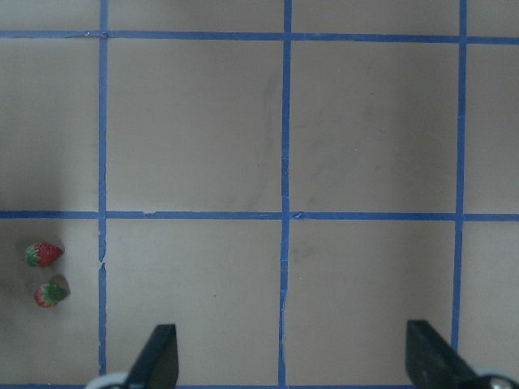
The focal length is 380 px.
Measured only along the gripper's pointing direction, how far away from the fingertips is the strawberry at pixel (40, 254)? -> 310 mm
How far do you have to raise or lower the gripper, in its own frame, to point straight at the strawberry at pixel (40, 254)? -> 50 mm down
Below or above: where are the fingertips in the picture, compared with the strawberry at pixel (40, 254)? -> Below
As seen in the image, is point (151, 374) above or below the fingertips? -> Below
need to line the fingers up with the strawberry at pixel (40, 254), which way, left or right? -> Left
